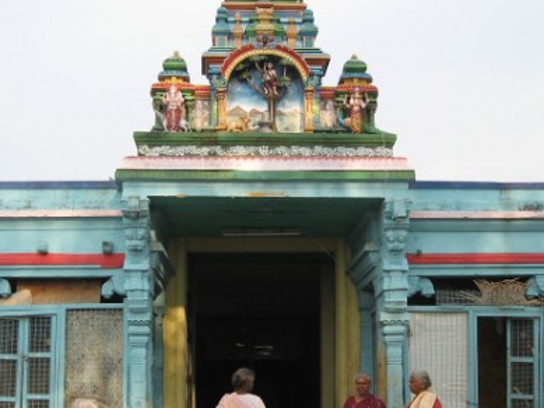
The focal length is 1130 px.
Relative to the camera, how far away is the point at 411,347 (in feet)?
48.2

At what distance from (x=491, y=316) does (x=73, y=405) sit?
5.57m

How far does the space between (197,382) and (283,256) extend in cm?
970

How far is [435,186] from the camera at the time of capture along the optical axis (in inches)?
593

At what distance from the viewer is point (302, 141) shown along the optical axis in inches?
537

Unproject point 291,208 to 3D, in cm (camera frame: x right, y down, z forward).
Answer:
(25, 6, 1435)

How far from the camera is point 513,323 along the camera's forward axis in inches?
591

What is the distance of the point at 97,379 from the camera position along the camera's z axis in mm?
14591

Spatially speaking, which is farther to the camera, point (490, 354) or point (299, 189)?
point (490, 354)

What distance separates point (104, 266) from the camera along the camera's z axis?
14.7 m

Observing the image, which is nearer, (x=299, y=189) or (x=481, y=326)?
(x=299, y=189)

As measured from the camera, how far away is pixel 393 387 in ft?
45.5

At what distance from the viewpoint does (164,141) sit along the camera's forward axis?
1357cm

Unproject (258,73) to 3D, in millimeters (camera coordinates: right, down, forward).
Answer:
(-180, -1685, 14649)

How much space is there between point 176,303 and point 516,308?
15.5ft

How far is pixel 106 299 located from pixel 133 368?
4.73 ft

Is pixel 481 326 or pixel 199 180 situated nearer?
pixel 199 180

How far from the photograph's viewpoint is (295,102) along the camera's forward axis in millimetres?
14688

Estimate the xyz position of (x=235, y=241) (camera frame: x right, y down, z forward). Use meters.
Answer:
(-0.53, 0.54, 16.57)

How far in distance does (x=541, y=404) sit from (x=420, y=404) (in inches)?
201

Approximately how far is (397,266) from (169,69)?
13.1 ft
